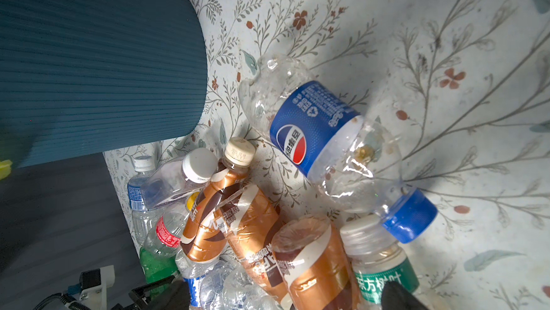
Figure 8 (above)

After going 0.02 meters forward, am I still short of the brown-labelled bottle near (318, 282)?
Yep
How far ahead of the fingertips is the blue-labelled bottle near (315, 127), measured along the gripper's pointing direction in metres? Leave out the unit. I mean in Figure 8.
0.070
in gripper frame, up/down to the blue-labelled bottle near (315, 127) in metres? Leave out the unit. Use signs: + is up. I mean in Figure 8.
+0.050
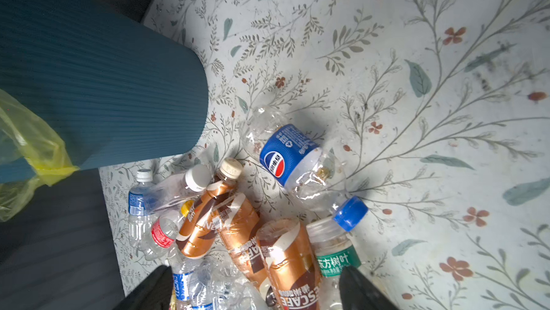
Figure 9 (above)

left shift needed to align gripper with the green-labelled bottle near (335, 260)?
Nope
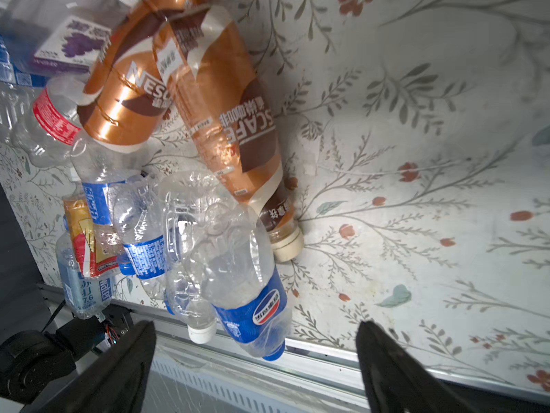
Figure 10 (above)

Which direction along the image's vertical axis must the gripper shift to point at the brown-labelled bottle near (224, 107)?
up
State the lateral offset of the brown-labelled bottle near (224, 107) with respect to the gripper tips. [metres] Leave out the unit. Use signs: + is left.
+0.018
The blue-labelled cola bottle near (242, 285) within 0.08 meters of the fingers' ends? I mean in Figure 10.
Yep
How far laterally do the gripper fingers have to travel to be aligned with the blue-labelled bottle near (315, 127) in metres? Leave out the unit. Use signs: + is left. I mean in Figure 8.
-0.020
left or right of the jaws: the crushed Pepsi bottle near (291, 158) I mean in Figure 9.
right
